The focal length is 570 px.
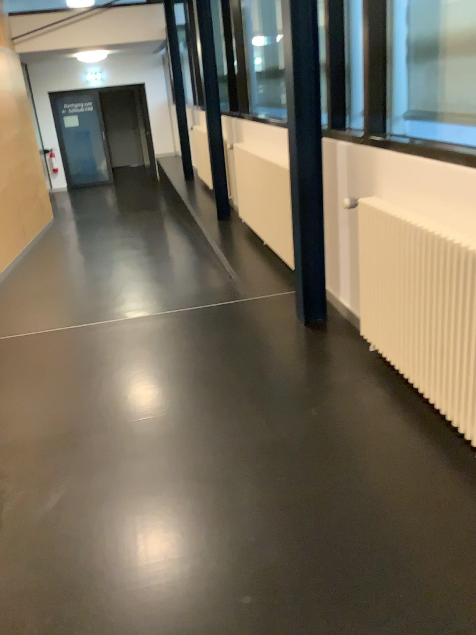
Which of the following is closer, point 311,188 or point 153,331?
point 311,188

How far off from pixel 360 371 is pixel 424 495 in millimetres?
927

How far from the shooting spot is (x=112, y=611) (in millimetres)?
1712

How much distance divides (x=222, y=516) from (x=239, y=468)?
28cm

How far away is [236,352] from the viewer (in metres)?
3.23

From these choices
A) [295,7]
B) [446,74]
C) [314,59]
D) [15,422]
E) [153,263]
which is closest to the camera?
[446,74]

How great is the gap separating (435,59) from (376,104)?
1.13 ft

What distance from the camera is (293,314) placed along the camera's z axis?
12.0 ft

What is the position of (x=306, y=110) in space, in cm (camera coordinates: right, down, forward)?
(38, -114, 311)

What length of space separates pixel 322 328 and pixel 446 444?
4.13ft

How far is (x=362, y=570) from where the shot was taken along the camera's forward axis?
176 cm

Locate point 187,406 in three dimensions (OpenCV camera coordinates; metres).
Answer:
(-0.24, 0.43, 2.75)

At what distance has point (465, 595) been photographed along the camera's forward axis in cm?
165

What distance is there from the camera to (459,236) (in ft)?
6.74

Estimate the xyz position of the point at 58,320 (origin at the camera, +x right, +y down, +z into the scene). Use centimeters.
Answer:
(-124, 2, 395)

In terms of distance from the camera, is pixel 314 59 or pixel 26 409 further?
pixel 314 59

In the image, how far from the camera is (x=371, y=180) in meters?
2.95

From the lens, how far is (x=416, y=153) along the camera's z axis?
8.05 ft

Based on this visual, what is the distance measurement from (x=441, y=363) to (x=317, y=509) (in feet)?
2.59

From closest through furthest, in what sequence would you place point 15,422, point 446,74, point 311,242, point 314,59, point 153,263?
1. point 446,74
2. point 15,422
3. point 314,59
4. point 311,242
5. point 153,263

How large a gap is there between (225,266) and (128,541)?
290cm

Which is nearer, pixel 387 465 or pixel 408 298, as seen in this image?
pixel 387 465

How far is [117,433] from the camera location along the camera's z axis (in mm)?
2579
